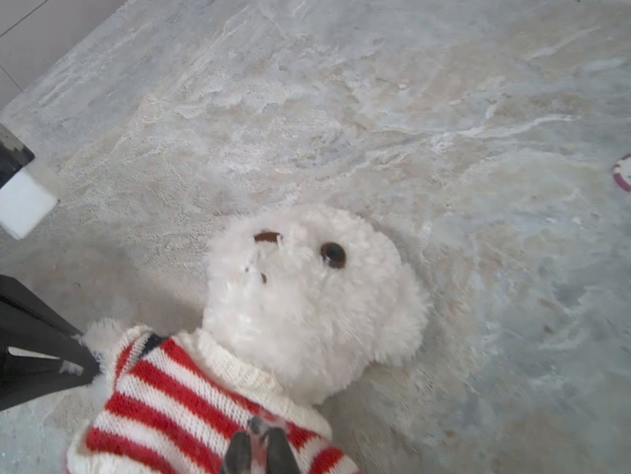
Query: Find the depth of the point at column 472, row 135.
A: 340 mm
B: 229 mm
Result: A
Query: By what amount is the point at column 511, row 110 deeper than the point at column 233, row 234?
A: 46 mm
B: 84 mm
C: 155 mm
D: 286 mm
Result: C
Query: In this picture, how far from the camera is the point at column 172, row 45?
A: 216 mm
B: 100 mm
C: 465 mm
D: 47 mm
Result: C
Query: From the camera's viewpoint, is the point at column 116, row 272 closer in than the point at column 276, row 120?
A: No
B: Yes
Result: B
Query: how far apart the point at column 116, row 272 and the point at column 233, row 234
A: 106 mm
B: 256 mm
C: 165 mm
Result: C
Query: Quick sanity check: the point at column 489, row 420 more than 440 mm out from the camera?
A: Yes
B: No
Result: B
